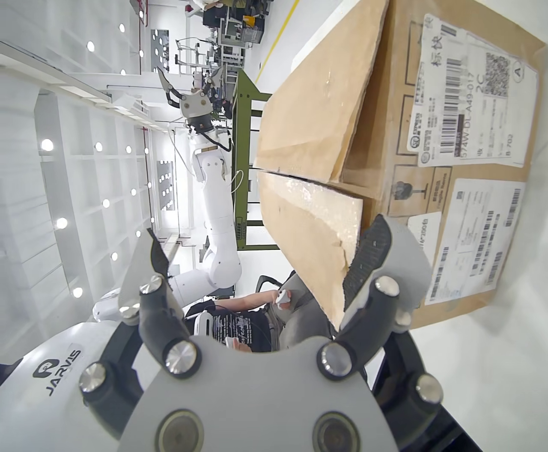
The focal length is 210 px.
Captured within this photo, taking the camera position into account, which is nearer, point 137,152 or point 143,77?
point 143,77

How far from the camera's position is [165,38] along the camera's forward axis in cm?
511.9

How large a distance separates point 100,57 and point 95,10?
3.251ft

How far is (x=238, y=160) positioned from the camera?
2.620ft

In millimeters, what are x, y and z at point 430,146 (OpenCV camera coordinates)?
(100, -43, 116)

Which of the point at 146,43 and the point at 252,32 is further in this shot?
the point at 146,43

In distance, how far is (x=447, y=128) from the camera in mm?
116

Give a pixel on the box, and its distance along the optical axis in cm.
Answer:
(318, 107), 16.2 cm

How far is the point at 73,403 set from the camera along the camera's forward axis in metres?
0.232

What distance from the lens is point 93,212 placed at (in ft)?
15.937

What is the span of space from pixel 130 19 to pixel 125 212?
208.79 inches

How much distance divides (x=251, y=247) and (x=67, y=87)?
18.299 ft

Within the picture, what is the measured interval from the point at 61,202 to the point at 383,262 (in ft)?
19.923

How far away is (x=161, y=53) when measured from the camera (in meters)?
5.232

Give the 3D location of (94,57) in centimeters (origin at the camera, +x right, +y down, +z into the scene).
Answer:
(-390.0, -365.2, 428.3)

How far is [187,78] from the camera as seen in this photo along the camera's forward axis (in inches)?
194.76

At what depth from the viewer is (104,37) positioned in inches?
172.63

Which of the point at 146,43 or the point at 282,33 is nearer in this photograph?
the point at 282,33
